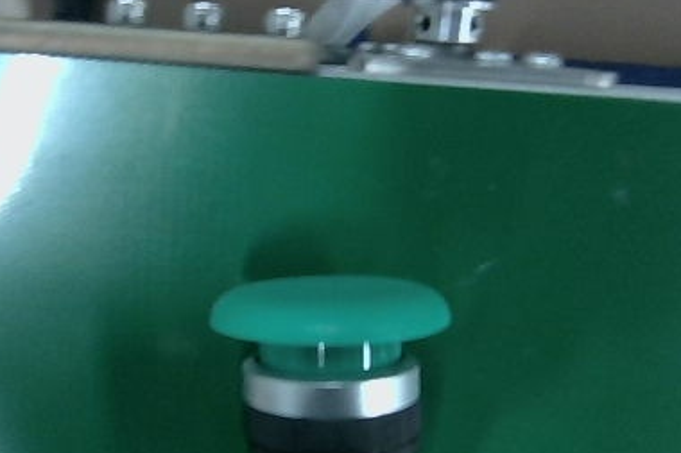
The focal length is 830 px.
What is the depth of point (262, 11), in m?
0.212
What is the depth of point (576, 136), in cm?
15.3
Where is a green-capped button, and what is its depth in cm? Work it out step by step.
Position in the image: (323, 323)
Opposite edges: (212, 325), (445, 325)
Size in pixels = 445 - 212 = 233 px
Actual size: about 4.0 cm
Depth = focal length * actual size / size in pixels = 830 * 4.0 / 233 = 14.2 cm
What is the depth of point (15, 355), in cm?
15.9
